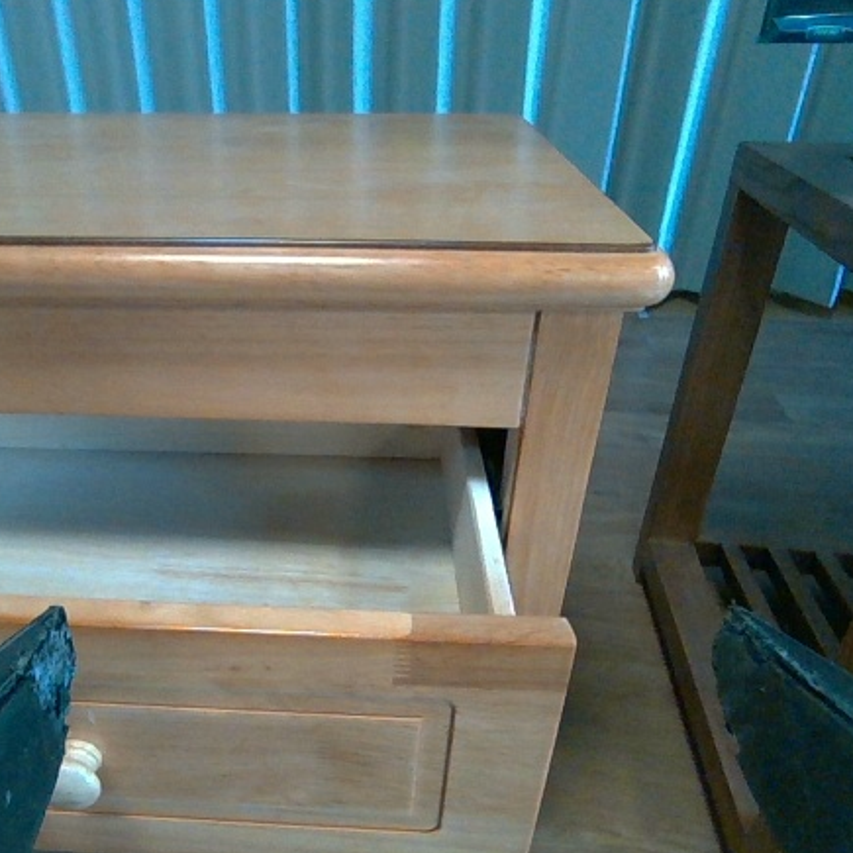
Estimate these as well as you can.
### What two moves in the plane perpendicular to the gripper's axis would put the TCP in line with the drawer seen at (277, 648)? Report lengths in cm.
2.2 cm to the left, 12.8 cm down.

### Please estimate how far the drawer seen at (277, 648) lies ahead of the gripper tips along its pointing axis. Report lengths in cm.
Around 12.7 cm.

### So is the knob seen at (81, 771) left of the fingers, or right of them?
Left.

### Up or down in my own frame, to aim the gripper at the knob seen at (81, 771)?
Down.

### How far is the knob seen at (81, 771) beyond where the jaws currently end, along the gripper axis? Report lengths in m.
Around 0.118 m.

